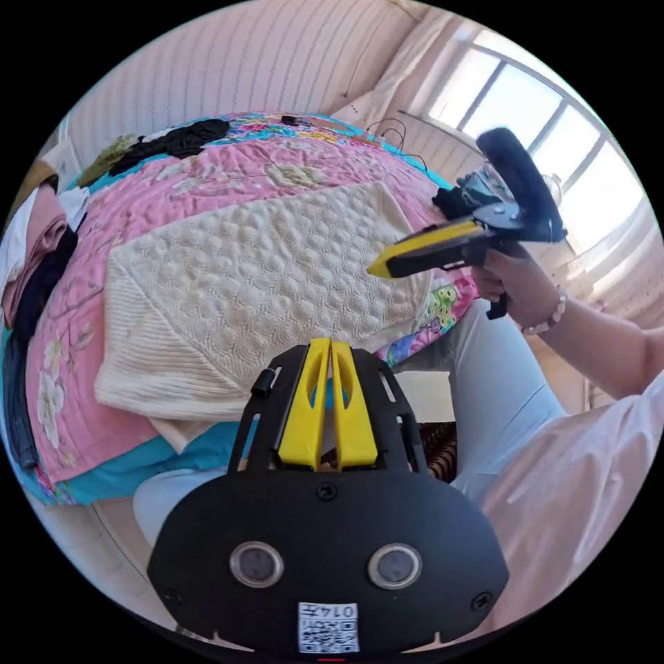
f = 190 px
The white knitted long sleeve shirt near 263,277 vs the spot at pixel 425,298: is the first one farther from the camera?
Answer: No
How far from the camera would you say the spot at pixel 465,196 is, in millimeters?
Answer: Approximately 352 mm.
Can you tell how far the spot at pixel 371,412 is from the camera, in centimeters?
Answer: The camera is 7.5 cm from the spot at pixel 371,412.
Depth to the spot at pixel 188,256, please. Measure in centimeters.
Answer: Roughly 17.7 cm.
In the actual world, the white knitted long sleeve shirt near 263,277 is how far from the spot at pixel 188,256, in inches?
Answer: I'd say 3.9 in.
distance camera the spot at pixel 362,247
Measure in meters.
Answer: About 0.273 m from the camera.
